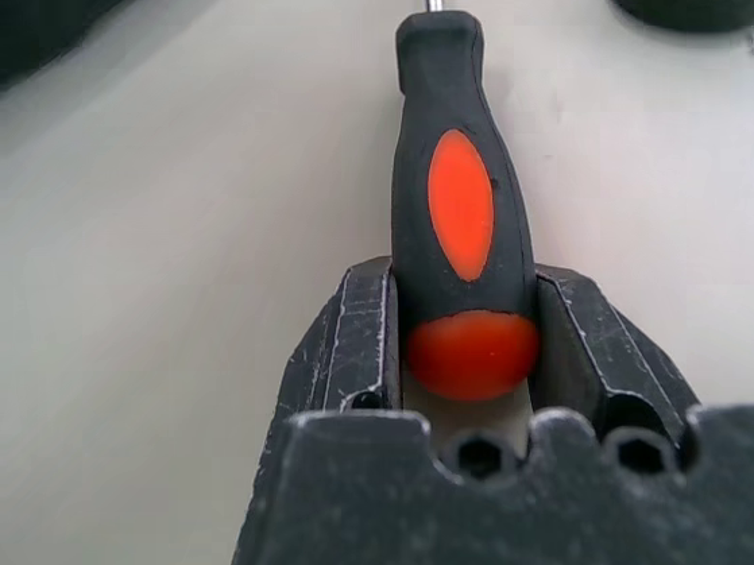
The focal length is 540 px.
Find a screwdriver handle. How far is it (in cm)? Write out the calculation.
Pixel: (461, 250)
Opposite edges: (392, 214), (521, 197)
Size in pixels = sqrt((521 - 392)^2 + (214 - 197)^2) = 130 px
Actual size: about 2.2 cm
Depth = focal length * actual size / size in pixels = 540 * 2.2 / 130 = 9.1 cm
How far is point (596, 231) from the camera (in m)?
0.115
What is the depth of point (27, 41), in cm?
14.2
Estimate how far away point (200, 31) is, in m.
0.156
